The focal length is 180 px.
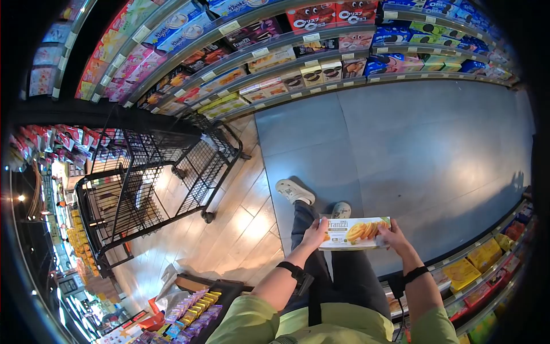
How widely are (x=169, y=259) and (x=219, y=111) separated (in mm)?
2003

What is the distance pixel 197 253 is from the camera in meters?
1.601

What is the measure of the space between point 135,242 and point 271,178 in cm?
283.9

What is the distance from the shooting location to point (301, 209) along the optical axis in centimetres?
100.8

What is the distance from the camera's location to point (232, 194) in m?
1.403

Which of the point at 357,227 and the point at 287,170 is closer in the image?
the point at 357,227

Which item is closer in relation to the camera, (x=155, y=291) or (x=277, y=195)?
(x=277, y=195)

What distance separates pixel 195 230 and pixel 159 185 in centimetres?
76.3

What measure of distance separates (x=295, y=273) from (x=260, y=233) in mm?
1014

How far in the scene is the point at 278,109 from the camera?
4.003 ft

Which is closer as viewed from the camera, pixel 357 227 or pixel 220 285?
pixel 357 227

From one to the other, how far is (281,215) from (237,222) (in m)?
0.406

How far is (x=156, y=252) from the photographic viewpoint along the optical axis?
1.941 metres

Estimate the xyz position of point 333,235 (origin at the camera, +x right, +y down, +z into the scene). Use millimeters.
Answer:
(172, 184, 491)

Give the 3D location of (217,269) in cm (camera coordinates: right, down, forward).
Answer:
(-60.5, 97.7, 155.7)

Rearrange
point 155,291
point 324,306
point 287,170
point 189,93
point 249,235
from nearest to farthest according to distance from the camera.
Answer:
point 324,306, point 189,93, point 287,170, point 249,235, point 155,291

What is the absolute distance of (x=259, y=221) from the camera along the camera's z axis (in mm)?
1344

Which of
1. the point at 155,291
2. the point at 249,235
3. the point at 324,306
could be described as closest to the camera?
the point at 324,306

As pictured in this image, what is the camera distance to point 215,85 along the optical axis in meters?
0.818

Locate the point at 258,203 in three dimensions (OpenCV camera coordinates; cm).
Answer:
(-13.3, 21.7, 133.3)

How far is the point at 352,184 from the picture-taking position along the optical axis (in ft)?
3.678

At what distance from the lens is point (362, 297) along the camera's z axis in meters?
0.369

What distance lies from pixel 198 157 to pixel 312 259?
967 millimetres
